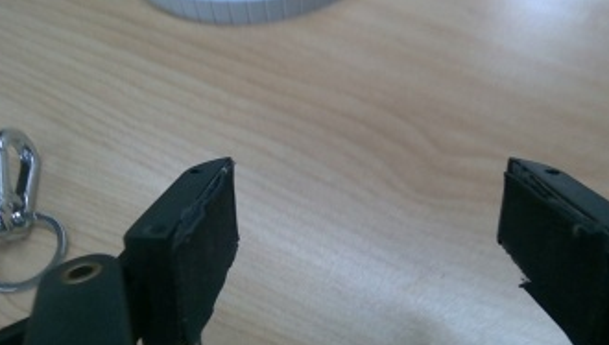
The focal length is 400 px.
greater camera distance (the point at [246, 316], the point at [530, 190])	the point at [246, 316]
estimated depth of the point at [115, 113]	20.4 centimeters
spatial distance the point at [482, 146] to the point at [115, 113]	17.8 centimeters
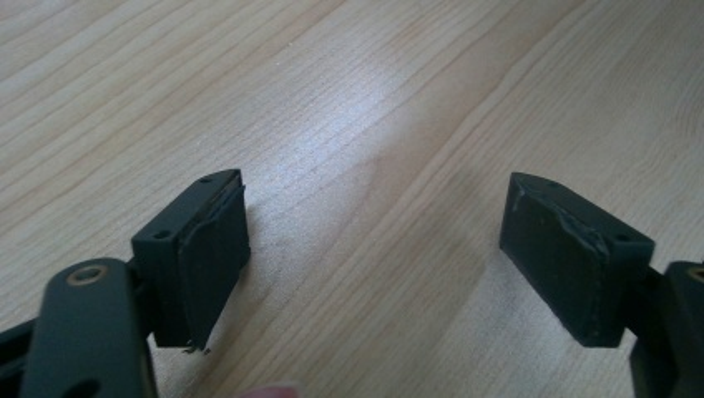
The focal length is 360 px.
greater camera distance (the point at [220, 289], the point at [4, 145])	the point at [4, 145]
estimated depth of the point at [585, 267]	7.0 centimeters
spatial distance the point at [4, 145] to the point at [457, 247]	13.9 centimeters
